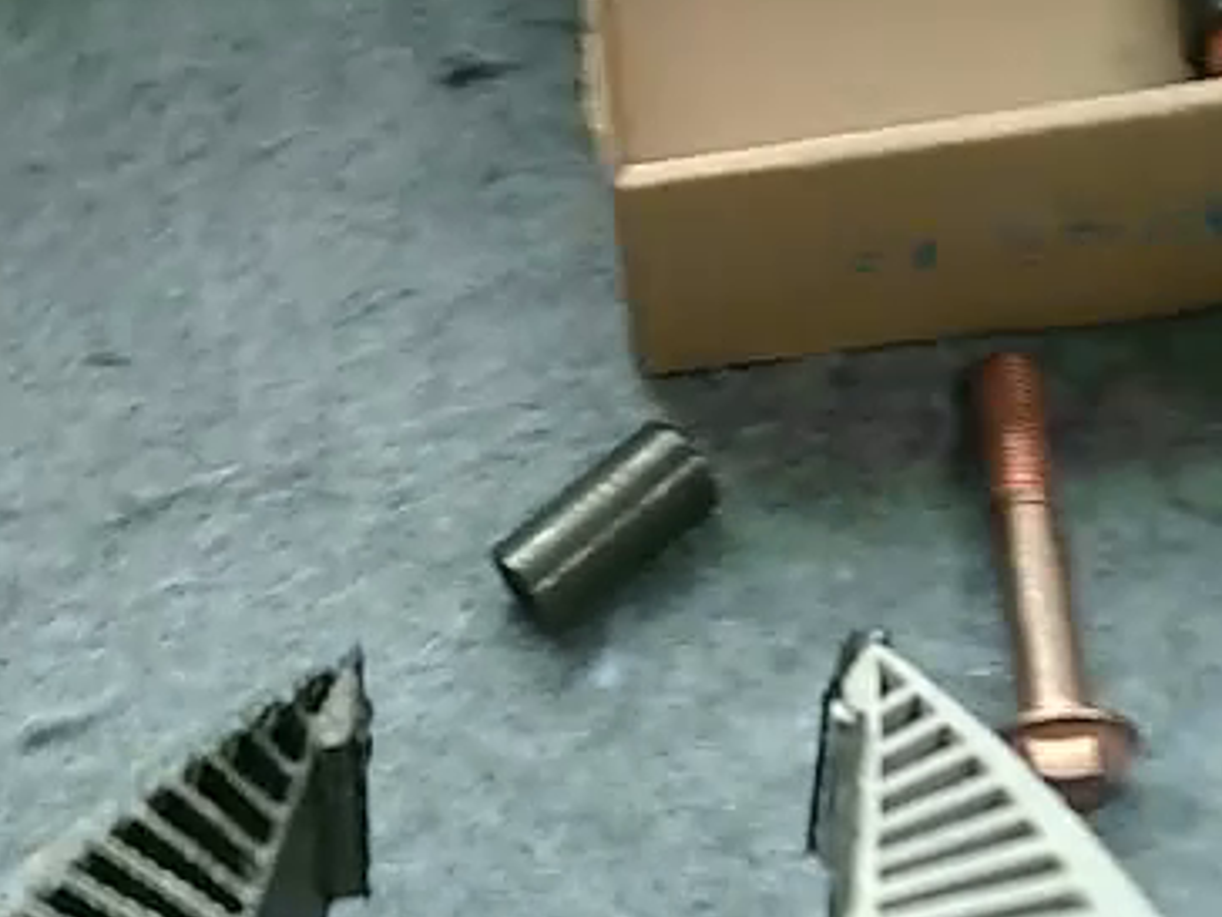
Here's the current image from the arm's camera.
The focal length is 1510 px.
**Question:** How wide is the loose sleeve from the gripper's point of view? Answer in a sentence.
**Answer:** The loose sleeve is approximately 0.017 m in width.

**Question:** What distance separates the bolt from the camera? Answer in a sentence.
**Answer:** The photo places the bolt at a depth of 0.222 m.

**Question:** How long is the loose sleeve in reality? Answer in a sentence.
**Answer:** The longest side of the loose sleeve is approximately 0.037 m.

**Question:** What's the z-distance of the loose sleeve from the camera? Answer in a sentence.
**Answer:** The distance from the camera to the loose sleeve is 0.234 m.

